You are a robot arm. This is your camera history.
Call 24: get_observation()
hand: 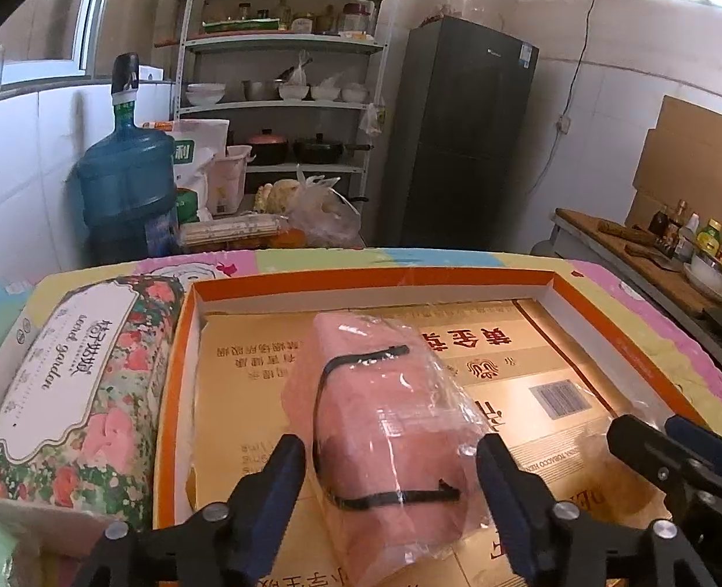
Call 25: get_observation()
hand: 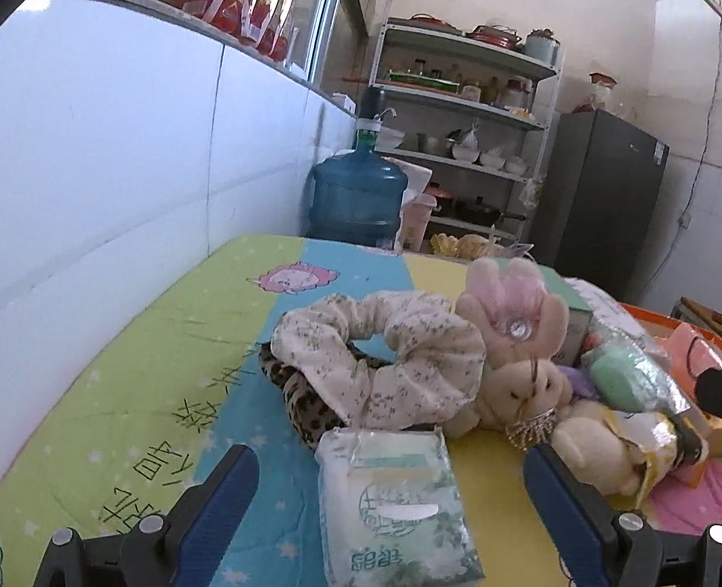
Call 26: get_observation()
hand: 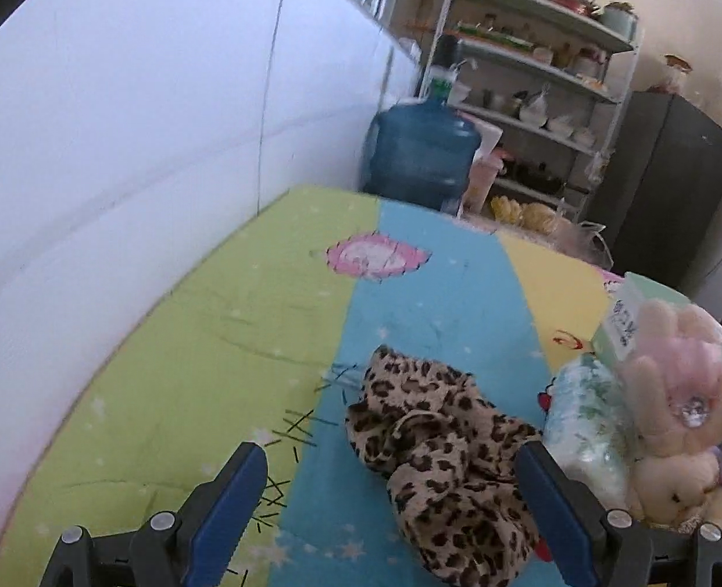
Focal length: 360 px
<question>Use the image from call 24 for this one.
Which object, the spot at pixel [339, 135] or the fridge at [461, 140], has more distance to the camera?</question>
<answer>Of the spot at pixel [339, 135] and the fridge at [461, 140], the more distant from the viewpoint is the spot at pixel [339, 135].</answer>
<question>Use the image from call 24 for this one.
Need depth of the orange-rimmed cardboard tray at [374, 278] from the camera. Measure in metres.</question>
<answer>From the lens, the orange-rimmed cardboard tray at [374, 278] is about 0.25 metres away.</answer>
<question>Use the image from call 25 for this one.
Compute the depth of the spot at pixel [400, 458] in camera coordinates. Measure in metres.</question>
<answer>The camera is separated from the spot at pixel [400, 458] by 0.13 metres.</answer>
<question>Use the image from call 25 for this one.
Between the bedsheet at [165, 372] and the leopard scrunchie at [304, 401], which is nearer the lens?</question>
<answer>In the depth comparison of the leopard scrunchie at [304, 401] and the bedsheet at [165, 372], the closer one is the leopard scrunchie.</answer>
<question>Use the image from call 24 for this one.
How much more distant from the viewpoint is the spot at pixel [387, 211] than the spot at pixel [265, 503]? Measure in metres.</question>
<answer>Seen from the camera, the spot at pixel [387, 211] lies further off than the spot at pixel [265, 503] by about 1.94 metres.</answer>
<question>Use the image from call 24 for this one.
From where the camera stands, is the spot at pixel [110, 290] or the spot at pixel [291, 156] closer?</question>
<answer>When the spot at pixel [110, 290] and the spot at pixel [291, 156] are compared by distance to the camera, the closer is the spot at pixel [110, 290].</answer>
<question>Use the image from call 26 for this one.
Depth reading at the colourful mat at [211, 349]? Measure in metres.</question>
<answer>The distance between the lens and the colourful mat at [211, 349] is 0.18 metres.</answer>
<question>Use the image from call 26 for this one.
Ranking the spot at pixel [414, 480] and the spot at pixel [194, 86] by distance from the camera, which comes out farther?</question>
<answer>As for the spot at pixel [414, 480] and the spot at pixel [194, 86], the farther away is the spot at pixel [194, 86].</answer>
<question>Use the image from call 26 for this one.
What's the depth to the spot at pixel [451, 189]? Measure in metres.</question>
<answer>The range from the camera to the spot at pixel [451, 189] is 0.86 metres.</answer>
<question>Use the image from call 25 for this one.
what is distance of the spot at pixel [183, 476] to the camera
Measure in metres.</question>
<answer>Looking through the camera, the spot at pixel [183, 476] is about 0.14 metres away.</answer>
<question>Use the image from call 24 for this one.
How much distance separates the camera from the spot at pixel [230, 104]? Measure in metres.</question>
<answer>In camera coordinates, the spot at pixel [230, 104] has a depth of 1.50 metres.</answer>
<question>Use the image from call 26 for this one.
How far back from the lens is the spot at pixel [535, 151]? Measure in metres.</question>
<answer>The z-distance from the camera to the spot at pixel [535, 151] is 1.80 metres.</answer>
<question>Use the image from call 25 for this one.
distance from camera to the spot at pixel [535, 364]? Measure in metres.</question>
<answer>The distance between the lens and the spot at pixel [535, 364] is 0.17 metres.</answer>
